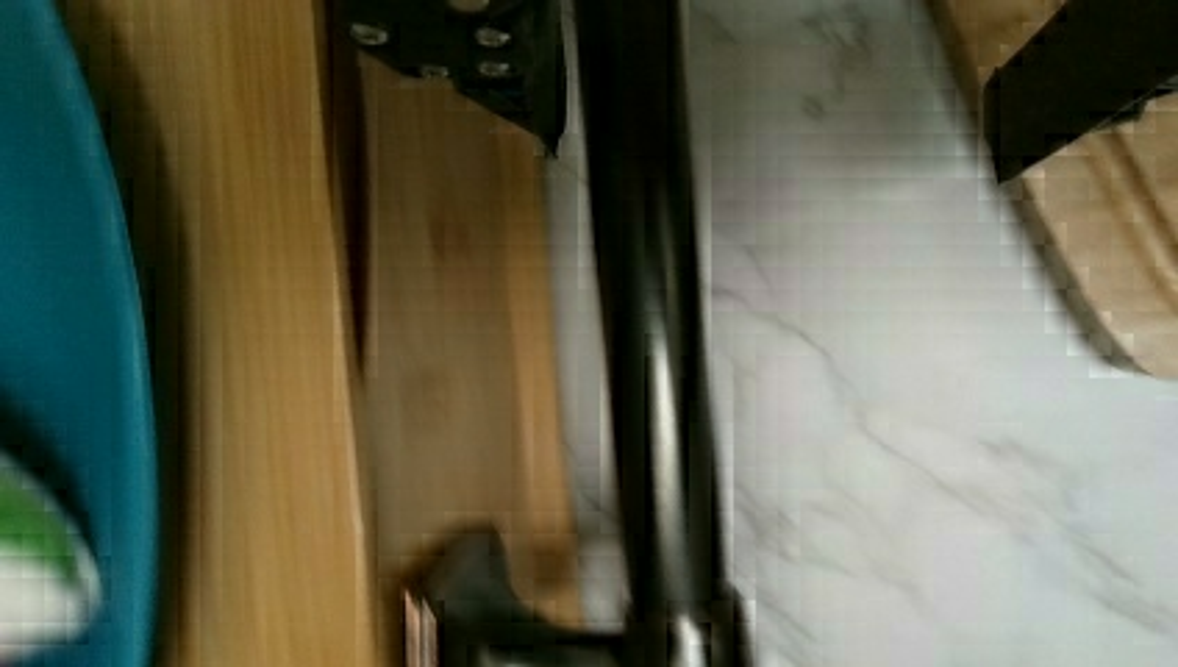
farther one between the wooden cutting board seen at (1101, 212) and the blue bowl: the wooden cutting board
